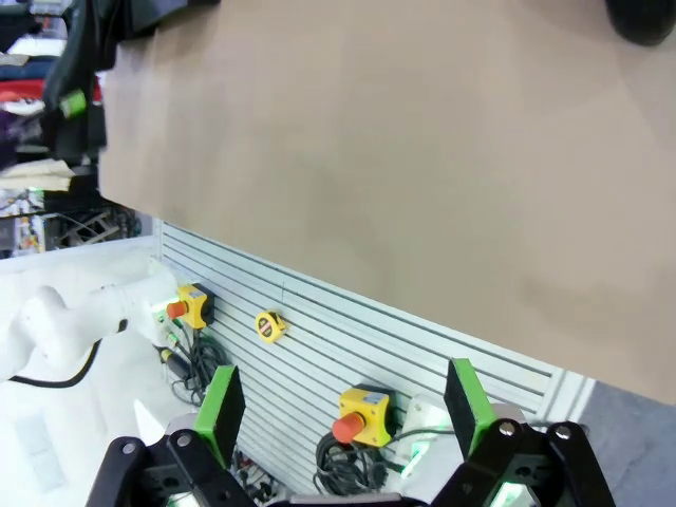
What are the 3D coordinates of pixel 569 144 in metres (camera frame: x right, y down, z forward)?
(0.192, -0.096, 0.265)

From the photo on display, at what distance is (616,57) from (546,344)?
26.0 cm

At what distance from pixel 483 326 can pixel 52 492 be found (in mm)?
2574

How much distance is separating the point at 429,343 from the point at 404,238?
0.712 feet

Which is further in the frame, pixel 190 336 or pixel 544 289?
pixel 190 336

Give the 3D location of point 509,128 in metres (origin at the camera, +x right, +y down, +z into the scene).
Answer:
(0.149, -0.115, 0.295)

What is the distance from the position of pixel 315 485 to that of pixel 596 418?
37.47 inches

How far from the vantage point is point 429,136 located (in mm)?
343

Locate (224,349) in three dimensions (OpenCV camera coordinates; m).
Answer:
(-0.263, 0.206, 0.866)

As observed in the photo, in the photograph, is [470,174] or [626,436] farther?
[626,436]

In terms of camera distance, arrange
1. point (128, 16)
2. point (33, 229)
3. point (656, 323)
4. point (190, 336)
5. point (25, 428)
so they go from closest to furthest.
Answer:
point (656, 323), point (128, 16), point (190, 336), point (25, 428), point (33, 229)

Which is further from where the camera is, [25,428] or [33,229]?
[33,229]

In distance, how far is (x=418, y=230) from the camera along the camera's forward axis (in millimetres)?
367

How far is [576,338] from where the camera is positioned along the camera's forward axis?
0.942ft

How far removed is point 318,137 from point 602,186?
0.300 metres

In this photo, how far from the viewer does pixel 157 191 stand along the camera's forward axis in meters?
0.672

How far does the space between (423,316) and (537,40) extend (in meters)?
0.287

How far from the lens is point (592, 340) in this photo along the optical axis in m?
0.278

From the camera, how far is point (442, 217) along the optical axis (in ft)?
1.150

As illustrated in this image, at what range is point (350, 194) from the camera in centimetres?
41.0

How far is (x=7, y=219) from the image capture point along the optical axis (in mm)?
2534

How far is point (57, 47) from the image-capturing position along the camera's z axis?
417.8 centimetres

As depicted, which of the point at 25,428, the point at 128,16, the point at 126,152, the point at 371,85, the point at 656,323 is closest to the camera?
the point at 656,323
